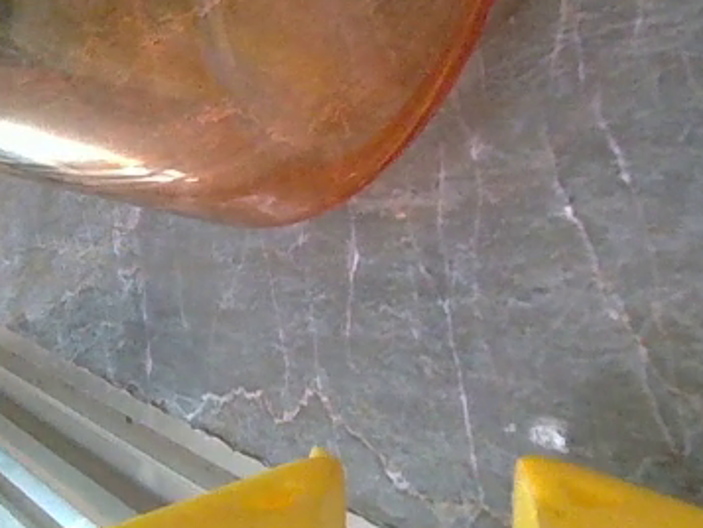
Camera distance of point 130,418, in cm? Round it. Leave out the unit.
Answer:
20
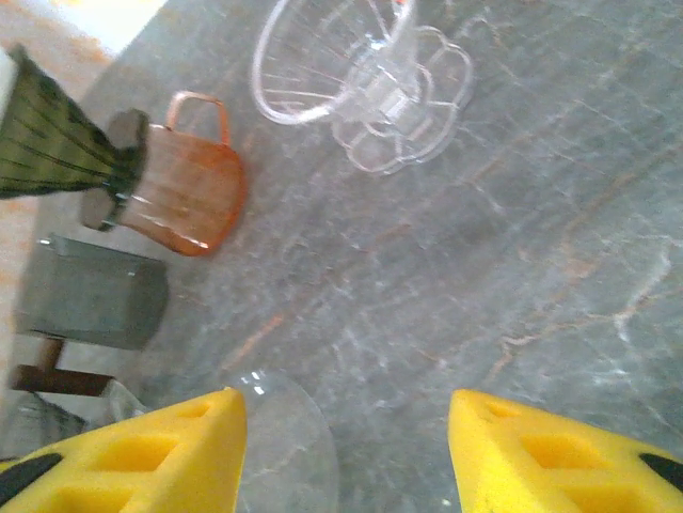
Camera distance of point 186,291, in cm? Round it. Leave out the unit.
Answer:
37
